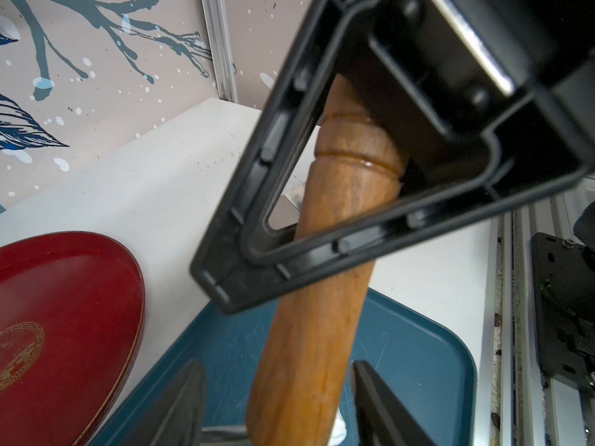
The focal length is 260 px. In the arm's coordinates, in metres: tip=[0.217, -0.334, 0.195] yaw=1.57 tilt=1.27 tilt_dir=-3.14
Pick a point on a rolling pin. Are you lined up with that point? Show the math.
Rolling pin: at (315, 318)
Spot straight below the gripper: (281, 369)
Error right in the image ≈ 0.010 m
Error up in the image ≈ 0.000 m
Image right, in the arm's axes = (cos(yaw), sin(yaw)) = (cos(1.57), sin(1.57)) = (0.001, 1.000)
Image up, in the arm's axes = (-sin(yaw), cos(yaw)) = (-1.000, 0.001)
Move = error right × image right + error up × image up = 0.010 × (0.001, 1.000) + 0.000 × (-1.000, 0.001) = (0.000, 0.010) m
Goal = tip + move = (0.217, -0.334) + (0.000, 0.010) = (0.217, -0.324) m
Length of the move = √(0.000² + 0.010²) = 0.010 m
Lined up (within 0.02 m)? 0.010 < 0.02, so yes
